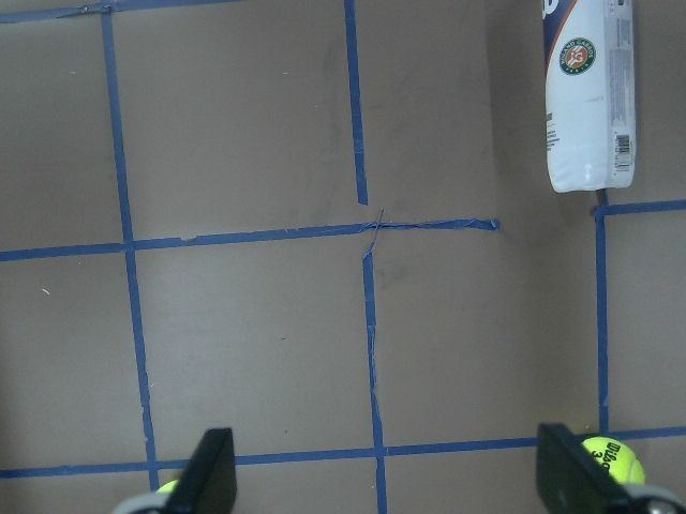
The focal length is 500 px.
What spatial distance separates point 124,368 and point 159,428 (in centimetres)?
7.4

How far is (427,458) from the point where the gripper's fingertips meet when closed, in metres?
0.407

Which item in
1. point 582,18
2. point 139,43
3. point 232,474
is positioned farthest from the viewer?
point 139,43

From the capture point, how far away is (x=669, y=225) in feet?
1.642

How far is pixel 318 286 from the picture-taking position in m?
0.513

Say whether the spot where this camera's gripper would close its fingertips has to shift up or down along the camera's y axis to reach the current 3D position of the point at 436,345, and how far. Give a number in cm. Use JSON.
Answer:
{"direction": "down", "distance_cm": 3.2}

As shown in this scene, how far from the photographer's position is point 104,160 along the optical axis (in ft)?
1.656

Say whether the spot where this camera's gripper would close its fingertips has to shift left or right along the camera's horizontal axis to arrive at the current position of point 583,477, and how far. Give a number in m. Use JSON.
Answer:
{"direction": "right", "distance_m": 0.044}

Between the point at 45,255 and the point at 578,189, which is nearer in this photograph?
the point at 578,189

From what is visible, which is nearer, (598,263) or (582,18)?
(582,18)

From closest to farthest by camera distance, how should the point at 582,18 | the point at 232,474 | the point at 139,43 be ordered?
the point at 232,474, the point at 582,18, the point at 139,43

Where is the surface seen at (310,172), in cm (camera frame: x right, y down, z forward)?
(-3.4, -8.7, 50.2)

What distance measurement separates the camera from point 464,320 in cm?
51.4

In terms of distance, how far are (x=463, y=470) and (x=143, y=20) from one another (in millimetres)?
567

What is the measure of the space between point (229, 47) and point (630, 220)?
43.7cm

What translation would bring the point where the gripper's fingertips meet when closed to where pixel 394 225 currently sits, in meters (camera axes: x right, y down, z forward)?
(0.039, -0.092, 0.345)

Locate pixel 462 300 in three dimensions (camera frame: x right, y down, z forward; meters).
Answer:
(0.121, 0.043, 0.512)

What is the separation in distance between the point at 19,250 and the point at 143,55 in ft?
0.782

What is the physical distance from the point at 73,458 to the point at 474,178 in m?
0.519

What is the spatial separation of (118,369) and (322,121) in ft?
1.101

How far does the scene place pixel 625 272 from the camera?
1.660 ft

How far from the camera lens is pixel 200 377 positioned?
0.525 meters

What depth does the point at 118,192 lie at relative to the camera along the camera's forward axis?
0.508 meters

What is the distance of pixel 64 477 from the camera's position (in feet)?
1.766

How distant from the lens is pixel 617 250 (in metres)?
0.504

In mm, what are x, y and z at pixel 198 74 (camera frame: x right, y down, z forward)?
(-145, -184, 495)

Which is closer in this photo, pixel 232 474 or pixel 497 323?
pixel 232 474
